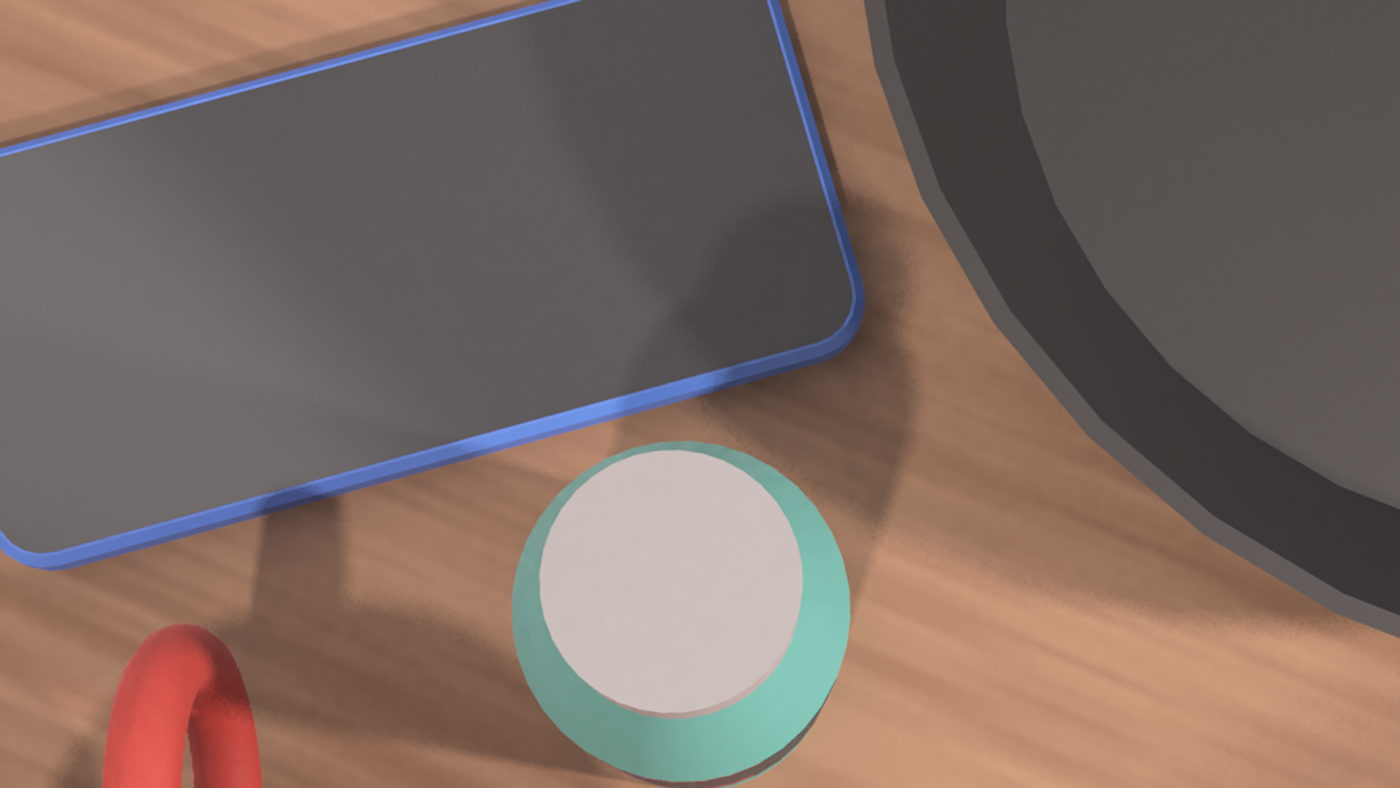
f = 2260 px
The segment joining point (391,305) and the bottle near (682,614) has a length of 12.3 centimetres.
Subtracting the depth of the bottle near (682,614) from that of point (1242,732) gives 9.8 centimetres.
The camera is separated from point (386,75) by 37.0 centimetres.
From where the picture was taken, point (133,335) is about 36.3 centimetres away.
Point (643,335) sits 36.1 centimetres from the camera.
